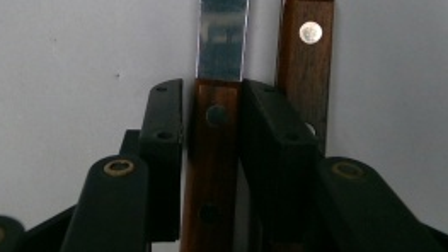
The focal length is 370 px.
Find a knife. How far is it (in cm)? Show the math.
Position in the image: (218, 74)
Opposite edges: (195, 80), (240, 83)
Apparent span = sqrt((240 - 195)^2 + (83 - 80)^2) = 45 px
Actual span ≈ 1.0 cm
Depth = focal length * actual span / apparent span = 370 * 1.0 / 45 = 8.2 cm
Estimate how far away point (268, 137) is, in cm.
7.2
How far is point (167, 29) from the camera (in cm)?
10.6
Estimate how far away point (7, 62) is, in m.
0.110
